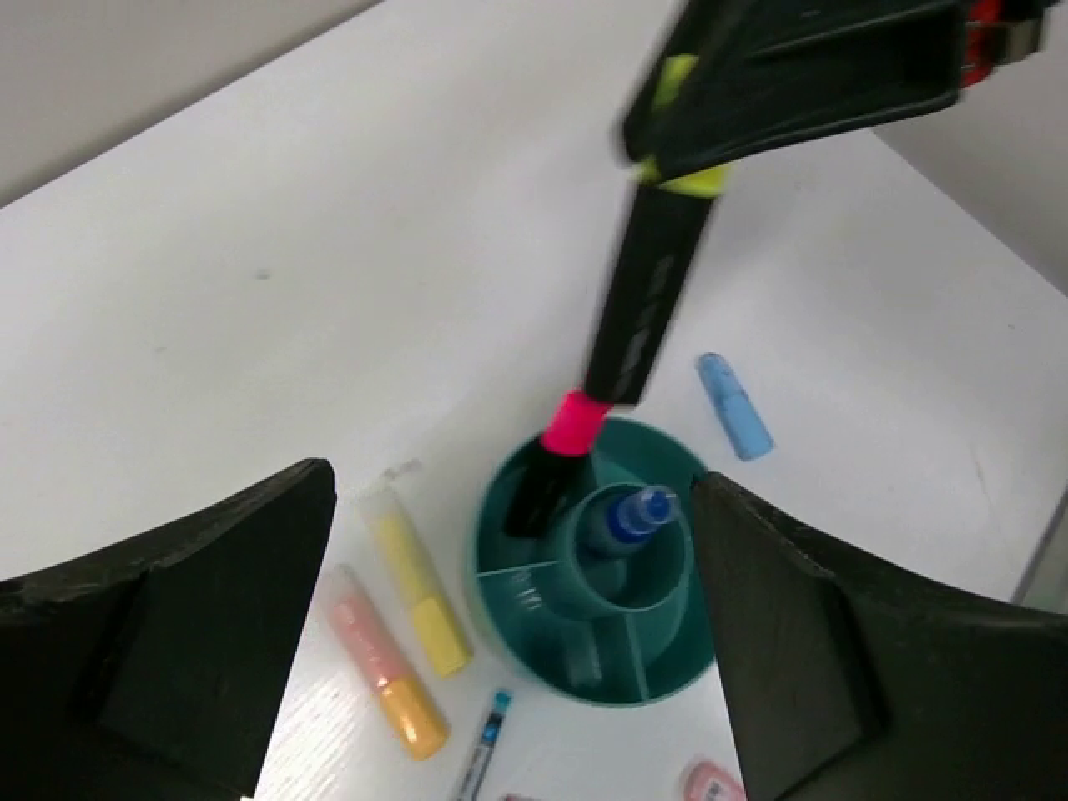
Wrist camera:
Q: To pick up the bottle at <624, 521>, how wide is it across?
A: 2.9 centimetres
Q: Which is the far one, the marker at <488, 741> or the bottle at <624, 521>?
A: the marker
